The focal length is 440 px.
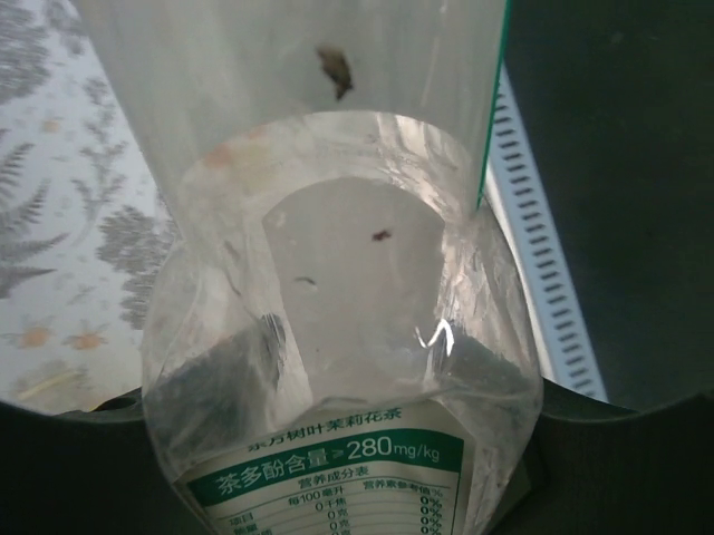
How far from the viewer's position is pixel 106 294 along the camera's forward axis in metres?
0.324

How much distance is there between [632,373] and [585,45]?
307 millimetres

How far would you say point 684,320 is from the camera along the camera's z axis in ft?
1.317

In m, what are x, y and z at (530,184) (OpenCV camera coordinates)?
(0.158, -0.075, 0.386)

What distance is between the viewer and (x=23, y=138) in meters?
0.322

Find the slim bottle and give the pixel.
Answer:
(335,334)

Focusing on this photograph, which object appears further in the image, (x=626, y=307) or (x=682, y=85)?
(x=682, y=85)

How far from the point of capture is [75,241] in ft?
1.059

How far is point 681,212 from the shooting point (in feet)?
1.342

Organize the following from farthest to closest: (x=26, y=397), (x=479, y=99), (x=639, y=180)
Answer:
(x=639, y=180)
(x=479, y=99)
(x=26, y=397)

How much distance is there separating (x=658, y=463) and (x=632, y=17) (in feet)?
1.687

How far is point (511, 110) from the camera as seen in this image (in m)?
0.388

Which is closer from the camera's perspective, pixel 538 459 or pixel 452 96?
pixel 538 459

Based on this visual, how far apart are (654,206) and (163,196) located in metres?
0.434

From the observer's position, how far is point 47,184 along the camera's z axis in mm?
322

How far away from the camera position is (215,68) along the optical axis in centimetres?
33.8

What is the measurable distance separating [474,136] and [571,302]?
0.170 metres

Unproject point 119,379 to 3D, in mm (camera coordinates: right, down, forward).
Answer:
(-172, 82, 321)
